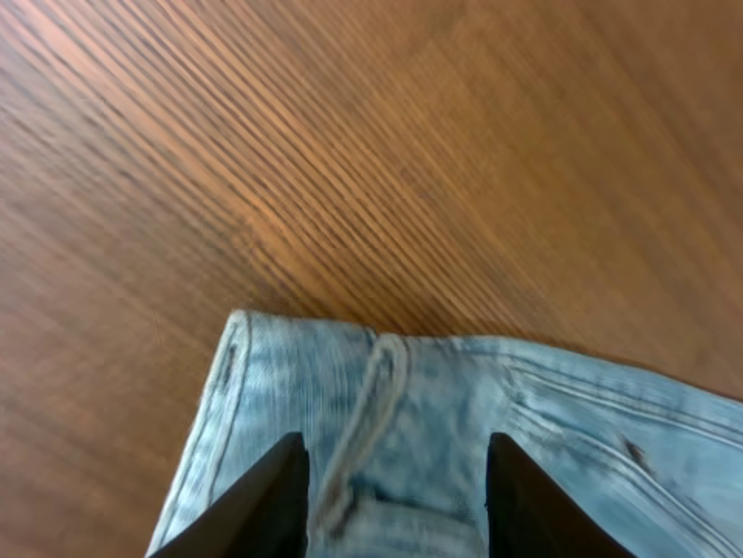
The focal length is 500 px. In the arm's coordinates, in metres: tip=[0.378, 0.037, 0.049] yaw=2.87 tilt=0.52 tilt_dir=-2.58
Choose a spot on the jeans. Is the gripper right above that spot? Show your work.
Jeans: pixel (705, 479)
Going straight down, the gripper lands at: (327, 379)
Offset right in the picture ≈ 0.167 m
Offset up in the picture ≈ -0.060 m
Picture right, in the arm's axes = (cos(yaw), sin(yaw)) = (cos(2.87), sin(2.87)) = (-0.963, 0.268)
Picture up, in the arm's axes = (-sin(yaw), cos(yaw)) = (-0.268, -0.963)
Move = offset right * picture right + offset up * picture up = 0.167 * (-0.963, 0.268) + (-0.060) * (-0.268, -0.963) = (-0.145, 0.103) m
Target = tip + move = (0.378, 0.037) + (-0.145, 0.103) = (0.233, 0.140) m
Distance to move = sqrt((-0.145)^2 + 0.103^2) = 0.178 m
Lined up (within 0.02 m)? 0.178 >= 0.02, so no
